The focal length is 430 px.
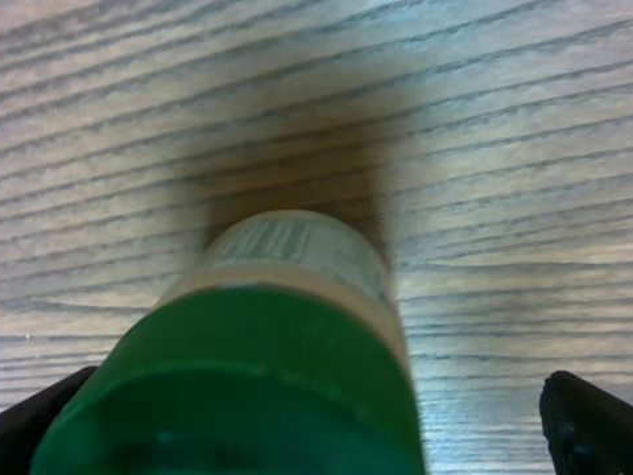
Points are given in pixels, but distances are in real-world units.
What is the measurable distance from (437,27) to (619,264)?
0.097 m

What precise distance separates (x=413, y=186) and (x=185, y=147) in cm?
7.2

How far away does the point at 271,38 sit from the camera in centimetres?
12.3

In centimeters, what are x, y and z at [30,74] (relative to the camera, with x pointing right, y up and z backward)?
(-8.6, 4.9, -13.2)

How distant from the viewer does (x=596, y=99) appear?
0.121 m

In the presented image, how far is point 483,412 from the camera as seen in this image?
0.518ft

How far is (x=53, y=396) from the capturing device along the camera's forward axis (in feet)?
0.249

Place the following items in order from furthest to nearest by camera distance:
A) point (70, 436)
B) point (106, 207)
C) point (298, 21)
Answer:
point (106, 207)
point (298, 21)
point (70, 436)

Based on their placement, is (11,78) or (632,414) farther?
(11,78)

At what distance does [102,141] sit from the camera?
0.448ft

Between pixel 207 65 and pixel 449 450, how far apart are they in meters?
0.162

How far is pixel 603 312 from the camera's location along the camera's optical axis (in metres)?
0.141

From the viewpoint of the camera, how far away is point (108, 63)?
5.07 inches

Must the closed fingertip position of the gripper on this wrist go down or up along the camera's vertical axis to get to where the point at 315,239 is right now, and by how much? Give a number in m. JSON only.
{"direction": "up", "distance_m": 0.034}

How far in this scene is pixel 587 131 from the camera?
0.124m

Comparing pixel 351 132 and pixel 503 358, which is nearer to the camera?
pixel 351 132

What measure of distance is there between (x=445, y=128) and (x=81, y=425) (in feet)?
0.374

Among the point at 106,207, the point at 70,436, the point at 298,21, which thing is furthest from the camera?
the point at 106,207

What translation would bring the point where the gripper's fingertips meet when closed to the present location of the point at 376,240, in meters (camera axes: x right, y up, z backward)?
(0.015, 0.033, -0.045)

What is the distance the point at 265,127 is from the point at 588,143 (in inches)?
3.87

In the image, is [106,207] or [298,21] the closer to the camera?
[298,21]

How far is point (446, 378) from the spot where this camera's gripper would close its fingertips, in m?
0.075

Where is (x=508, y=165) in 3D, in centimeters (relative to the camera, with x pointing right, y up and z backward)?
(5.9, 2.2, -12.9)

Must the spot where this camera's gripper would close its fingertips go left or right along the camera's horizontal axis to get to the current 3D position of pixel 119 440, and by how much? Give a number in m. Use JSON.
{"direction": "left", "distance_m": 0.034}

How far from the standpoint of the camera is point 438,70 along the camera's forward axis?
12.2 cm

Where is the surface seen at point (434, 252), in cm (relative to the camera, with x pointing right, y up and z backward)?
(3.9, -0.5, -13.9)

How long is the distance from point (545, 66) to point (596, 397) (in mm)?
91
